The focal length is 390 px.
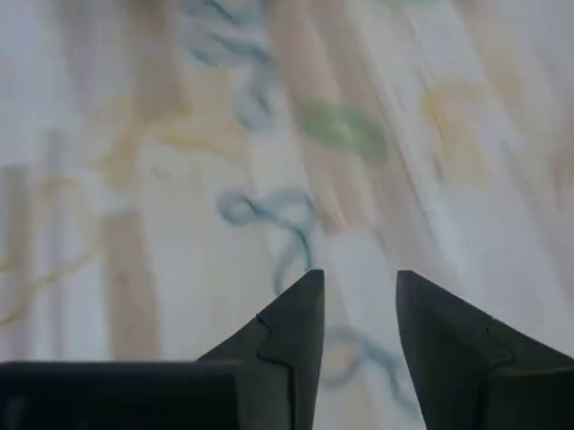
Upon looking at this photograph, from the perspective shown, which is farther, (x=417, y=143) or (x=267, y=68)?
(x=267, y=68)

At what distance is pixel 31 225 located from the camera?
349 millimetres

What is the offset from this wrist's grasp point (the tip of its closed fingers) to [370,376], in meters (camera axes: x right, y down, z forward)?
(0.036, 0.092, 0.154)

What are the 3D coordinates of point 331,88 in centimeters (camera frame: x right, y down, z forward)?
(4.0, -11.1, 33.9)

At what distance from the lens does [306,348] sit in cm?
7.1

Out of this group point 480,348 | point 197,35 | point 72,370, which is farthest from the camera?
point 197,35

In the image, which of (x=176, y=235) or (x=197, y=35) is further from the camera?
(x=197, y=35)

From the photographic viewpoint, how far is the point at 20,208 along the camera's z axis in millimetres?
356

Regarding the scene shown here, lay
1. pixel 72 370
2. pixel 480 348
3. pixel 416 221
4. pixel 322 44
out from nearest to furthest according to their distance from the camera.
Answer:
pixel 72 370 < pixel 480 348 < pixel 416 221 < pixel 322 44

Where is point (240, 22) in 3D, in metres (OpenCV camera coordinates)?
(-0.043, -0.186, 0.380)

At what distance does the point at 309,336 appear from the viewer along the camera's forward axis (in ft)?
0.242

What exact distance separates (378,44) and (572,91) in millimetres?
168

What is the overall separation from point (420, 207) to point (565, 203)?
108 millimetres

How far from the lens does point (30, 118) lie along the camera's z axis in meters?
0.386

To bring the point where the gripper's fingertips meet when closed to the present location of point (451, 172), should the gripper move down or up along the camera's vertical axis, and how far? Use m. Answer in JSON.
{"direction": "up", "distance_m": 0.053}

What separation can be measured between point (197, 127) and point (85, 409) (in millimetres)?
332

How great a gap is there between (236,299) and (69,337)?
0.132m

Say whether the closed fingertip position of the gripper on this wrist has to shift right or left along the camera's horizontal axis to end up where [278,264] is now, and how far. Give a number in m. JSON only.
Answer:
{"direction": "left", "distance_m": 0.027}

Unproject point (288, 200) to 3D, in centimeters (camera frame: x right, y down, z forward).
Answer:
(0.2, -1.2, 31.4)

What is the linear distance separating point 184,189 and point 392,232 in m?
0.174

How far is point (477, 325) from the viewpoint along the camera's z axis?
0.069m

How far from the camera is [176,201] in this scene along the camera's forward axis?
1.087 feet

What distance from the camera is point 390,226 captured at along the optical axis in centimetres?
29.2

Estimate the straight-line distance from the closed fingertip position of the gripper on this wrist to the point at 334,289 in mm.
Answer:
182

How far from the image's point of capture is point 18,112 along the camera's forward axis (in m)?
0.391

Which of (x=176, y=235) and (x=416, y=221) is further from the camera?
(x=176, y=235)
